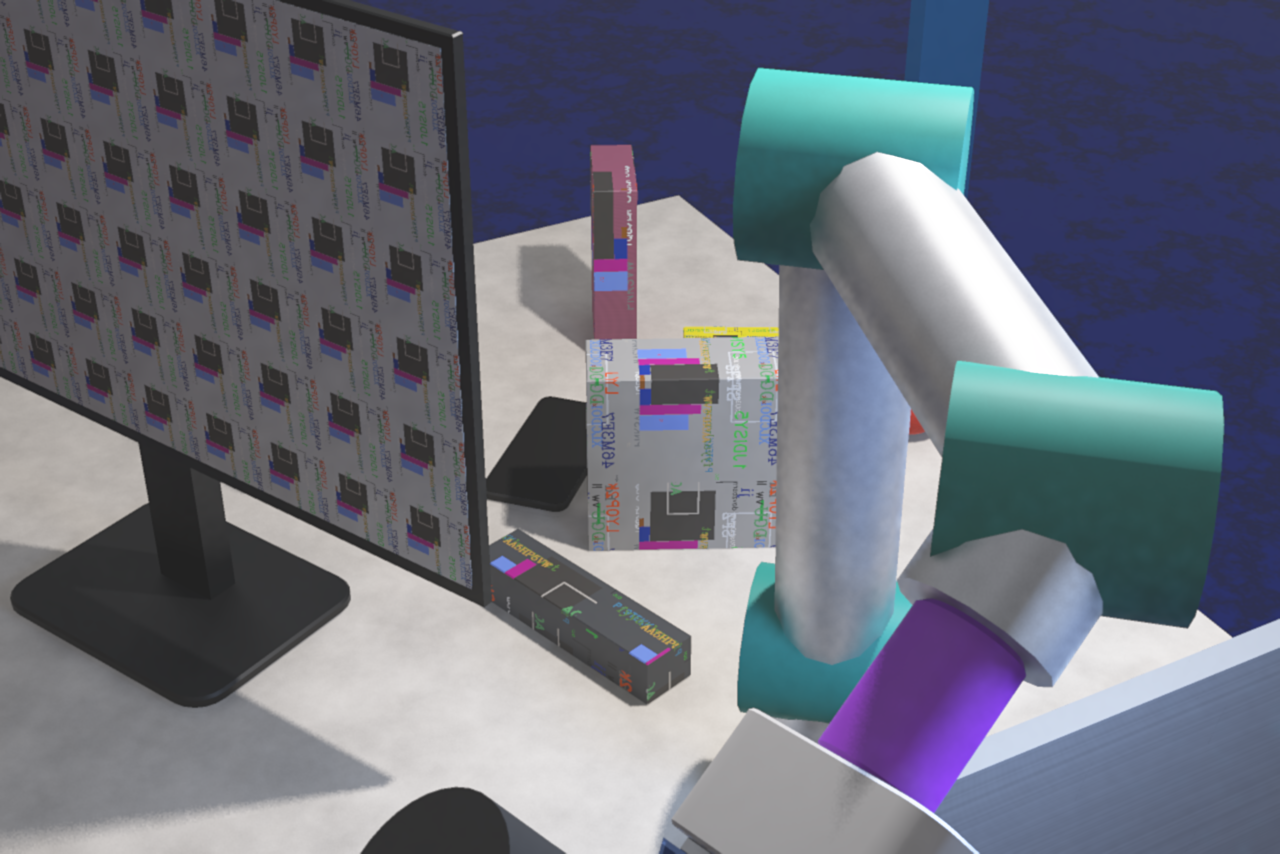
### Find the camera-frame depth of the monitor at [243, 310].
The camera is 1.18 m from the monitor at [243, 310].

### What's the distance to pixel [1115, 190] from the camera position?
Close to 3.95 m.

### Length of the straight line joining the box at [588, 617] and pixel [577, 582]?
Estimated: 0.04 m.

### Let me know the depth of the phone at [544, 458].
About 1.55 m.

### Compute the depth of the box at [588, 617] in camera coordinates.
1.33 m or so.

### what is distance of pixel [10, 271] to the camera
Roughly 1.33 m.

